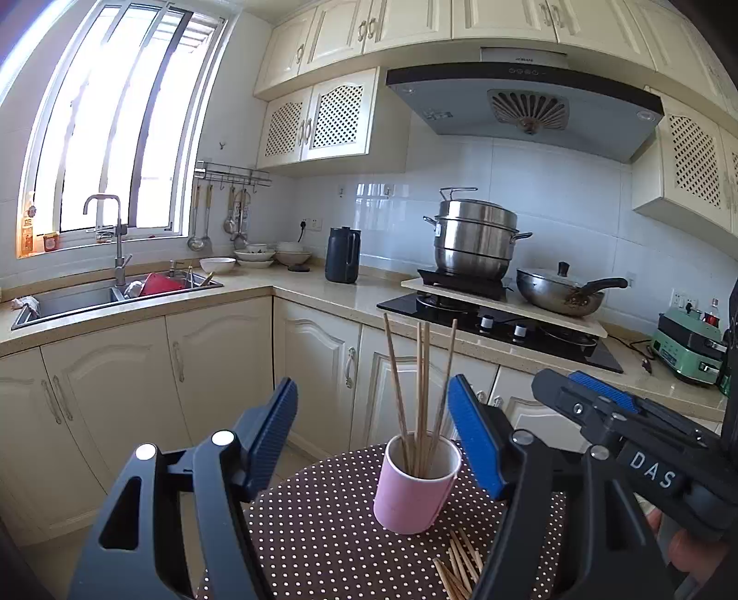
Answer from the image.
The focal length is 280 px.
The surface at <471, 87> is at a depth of 62.2 centimeters.
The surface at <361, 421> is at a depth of 89.2 centimeters.
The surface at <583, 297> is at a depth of 59.9 centimeters.
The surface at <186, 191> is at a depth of 108.3 centimeters.
